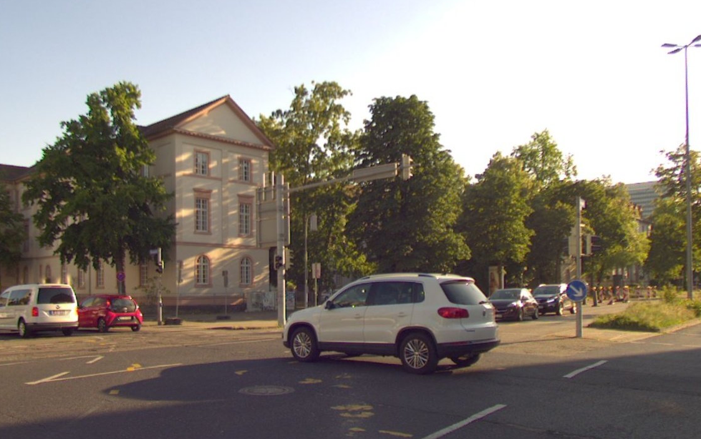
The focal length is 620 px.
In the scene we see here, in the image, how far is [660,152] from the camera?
40.6m

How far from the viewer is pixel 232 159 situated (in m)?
47.7

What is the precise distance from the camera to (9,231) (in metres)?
61.5

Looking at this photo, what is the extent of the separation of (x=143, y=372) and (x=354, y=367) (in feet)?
12.0

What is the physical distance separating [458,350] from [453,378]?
0.44m

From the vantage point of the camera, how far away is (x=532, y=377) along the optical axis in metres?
9.90

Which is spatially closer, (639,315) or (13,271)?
(639,315)

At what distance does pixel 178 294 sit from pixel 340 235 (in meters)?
15.3

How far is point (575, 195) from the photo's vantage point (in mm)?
77288

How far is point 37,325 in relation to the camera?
19.2m

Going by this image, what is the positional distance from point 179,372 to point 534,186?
7086 cm

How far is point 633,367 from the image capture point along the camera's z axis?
37.3 feet

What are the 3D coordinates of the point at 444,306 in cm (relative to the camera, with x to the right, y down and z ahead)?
(151, 139, 1017)

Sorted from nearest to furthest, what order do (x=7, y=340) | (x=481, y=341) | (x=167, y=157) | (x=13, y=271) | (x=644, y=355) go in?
1. (x=481, y=341)
2. (x=644, y=355)
3. (x=7, y=340)
4. (x=167, y=157)
5. (x=13, y=271)

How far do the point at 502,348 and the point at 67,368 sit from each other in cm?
773

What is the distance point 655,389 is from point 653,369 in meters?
2.71

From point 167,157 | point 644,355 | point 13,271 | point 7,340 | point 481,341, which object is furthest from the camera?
point 13,271

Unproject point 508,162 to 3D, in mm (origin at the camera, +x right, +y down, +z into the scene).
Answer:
(18675, -6420, 77029)

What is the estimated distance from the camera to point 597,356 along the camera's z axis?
43.9 feet

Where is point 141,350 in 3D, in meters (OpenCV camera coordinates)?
(-5.16, 3.11, 14.80)

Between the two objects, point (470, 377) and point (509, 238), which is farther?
point (509, 238)

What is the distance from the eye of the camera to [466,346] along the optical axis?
32.3 feet

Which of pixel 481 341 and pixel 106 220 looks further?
pixel 106 220
